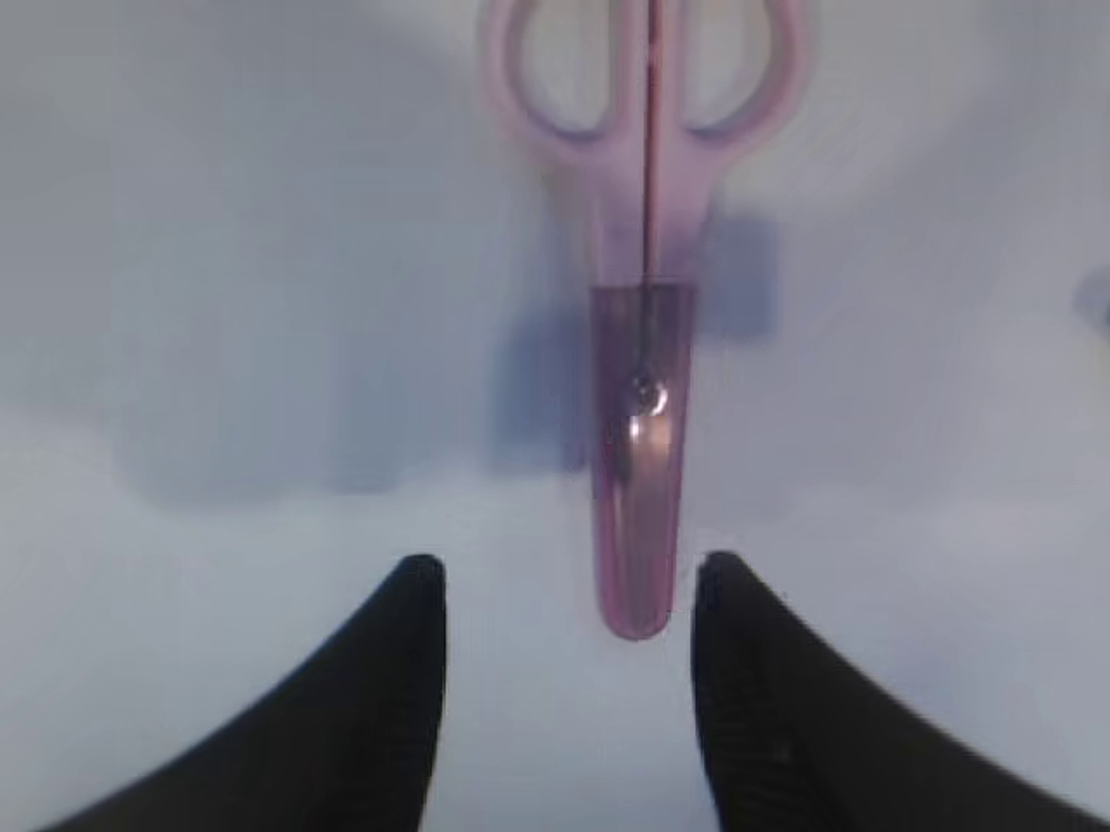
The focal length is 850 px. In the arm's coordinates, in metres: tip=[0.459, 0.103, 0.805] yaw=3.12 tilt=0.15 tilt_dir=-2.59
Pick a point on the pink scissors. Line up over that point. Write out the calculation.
Pink scissors: pixel (646, 169)
Spot straight below the gripper: (540, 494)
Offset right in the picture ~ 0.018 m
Offset up in the picture ~ 0.059 m
Picture right, in the arm's axes = (cos(yaw), sin(yaw)) = (cos(3.12), sin(3.12)) = (-1.000, 0.022)
Picture up, in the arm's axes = (-sin(yaw), cos(yaw)) = (-0.022, -1.000)
Move = offset right * picture right + offset up * picture up = 0.018 * (-1.000, 0.022) + 0.059 * (-0.022, -1.000) = (-0.019, -0.059) m
Goal = tip + move = (0.459, 0.103) + (-0.019, -0.059) = (0.440, 0.044) m
Length of the move = sqrt((-0.019)**2 + (-0.059)**2) = 0.062 m
Lined up already (within 0.02 m)? 0.062 >= 0.02, so no
